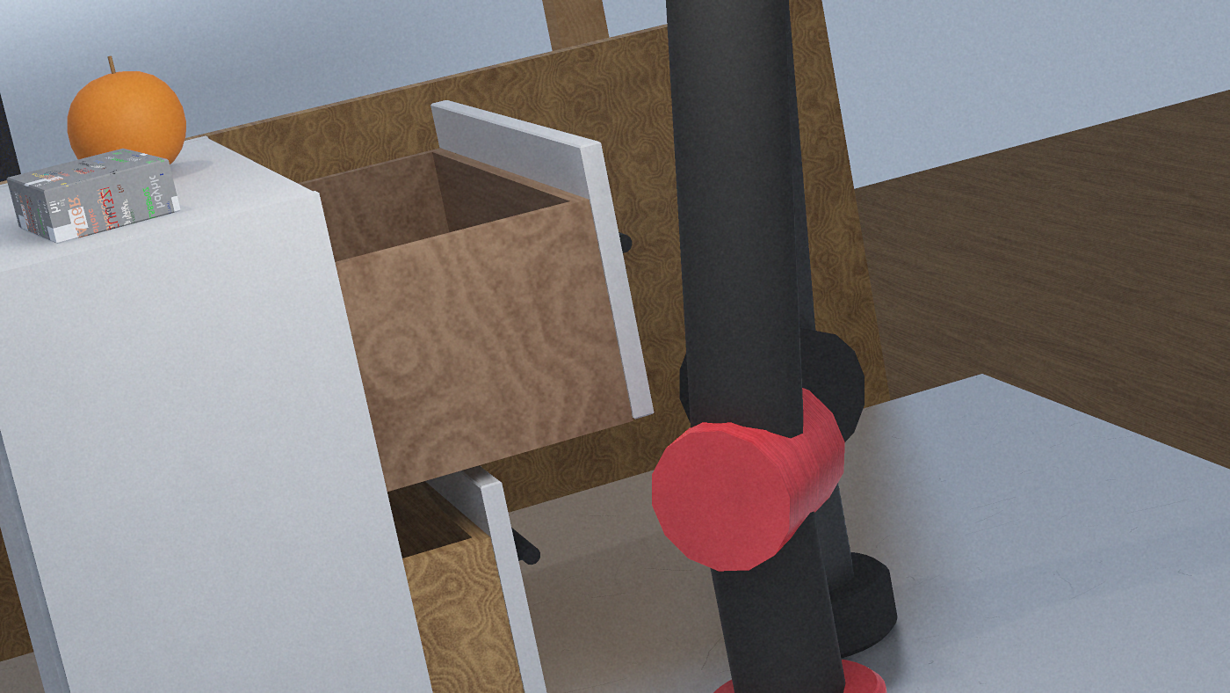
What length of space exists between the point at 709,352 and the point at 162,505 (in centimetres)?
28.8

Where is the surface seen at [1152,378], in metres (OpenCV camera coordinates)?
(0.968, 0.058, 4.291)

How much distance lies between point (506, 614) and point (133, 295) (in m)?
0.27

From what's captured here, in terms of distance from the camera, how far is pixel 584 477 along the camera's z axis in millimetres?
2026

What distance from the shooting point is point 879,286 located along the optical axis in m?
5.35

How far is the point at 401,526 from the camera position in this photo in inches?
58.32

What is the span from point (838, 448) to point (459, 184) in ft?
1.21

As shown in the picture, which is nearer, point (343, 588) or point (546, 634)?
point (343, 588)

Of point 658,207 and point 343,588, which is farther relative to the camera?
point 658,207

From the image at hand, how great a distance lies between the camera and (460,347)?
49.77 inches

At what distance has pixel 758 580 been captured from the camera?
3.977 ft

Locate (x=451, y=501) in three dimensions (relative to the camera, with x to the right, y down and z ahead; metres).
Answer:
(-0.094, 0.089, 1.360)

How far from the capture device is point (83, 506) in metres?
1.20

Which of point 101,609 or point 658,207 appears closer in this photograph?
point 101,609

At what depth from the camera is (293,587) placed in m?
1.24

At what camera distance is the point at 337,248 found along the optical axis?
153.4 cm

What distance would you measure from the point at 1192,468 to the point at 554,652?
44.6cm
